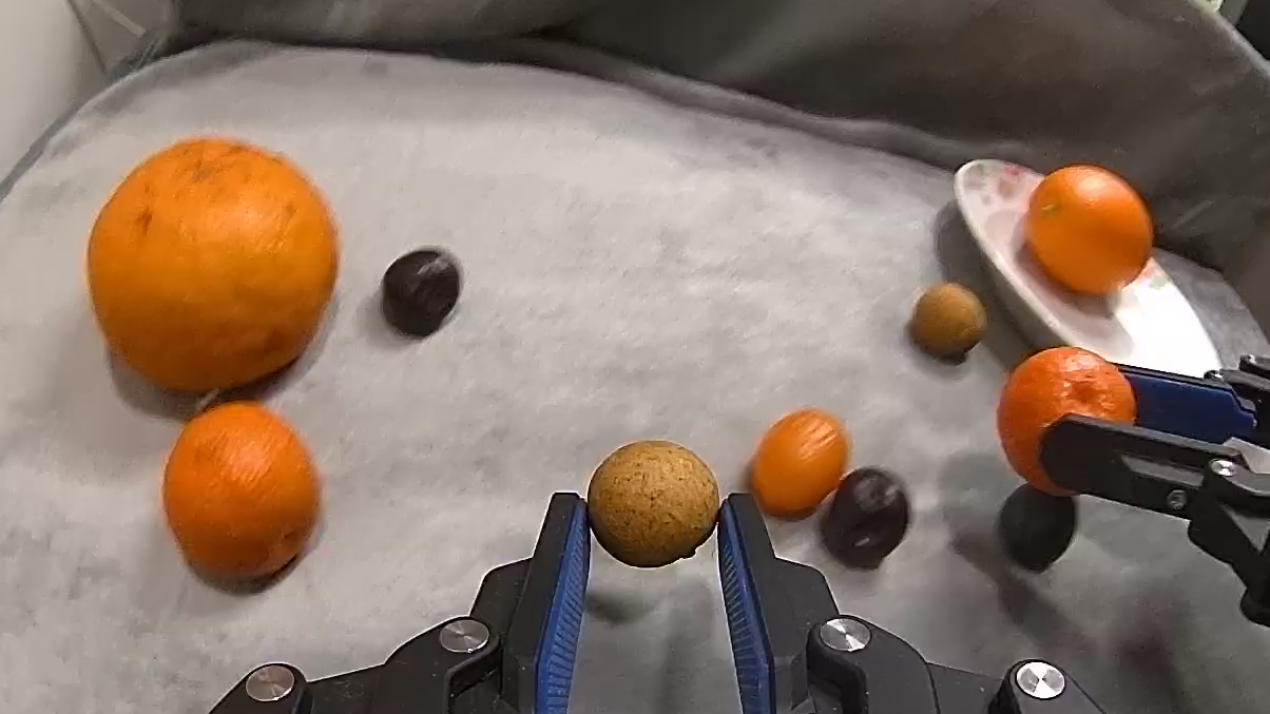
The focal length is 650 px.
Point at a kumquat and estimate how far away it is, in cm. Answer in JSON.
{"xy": [800, 460], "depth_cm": 16.0}
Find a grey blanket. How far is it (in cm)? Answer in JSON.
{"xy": [626, 235], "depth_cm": 22.7}
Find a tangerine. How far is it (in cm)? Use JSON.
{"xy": [1053, 409], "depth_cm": 14.3}
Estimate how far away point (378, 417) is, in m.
0.155
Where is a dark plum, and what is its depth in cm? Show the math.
Position in the image: (420, 291)
Endpoints: (421, 248), (421, 339)
Apparent size = 339 - 248 = 91 px
True size ~ 2.6 cm
Distance from the camera = focal length * true size / apparent size = 650 * 2.6 / 91 = 18.6 cm
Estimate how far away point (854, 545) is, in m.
0.155
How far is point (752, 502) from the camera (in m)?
0.117
